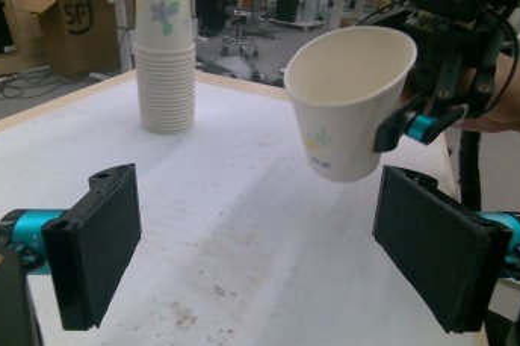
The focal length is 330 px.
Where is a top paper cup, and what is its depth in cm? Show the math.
Pixel: (165, 18)
Edges: (136, 24), (191, 24)
Span in the image = 191 − 136 = 55 px
Real span ≈ 6.0 cm
Depth = focal length × real span ÷ span in the image = 330 × 6.0 ÷ 55 = 36.0 cm
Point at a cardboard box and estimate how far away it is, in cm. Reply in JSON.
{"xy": [77, 24], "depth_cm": 221.7}
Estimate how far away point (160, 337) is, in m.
0.200
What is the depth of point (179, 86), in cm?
39.1
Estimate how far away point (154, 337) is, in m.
0.200
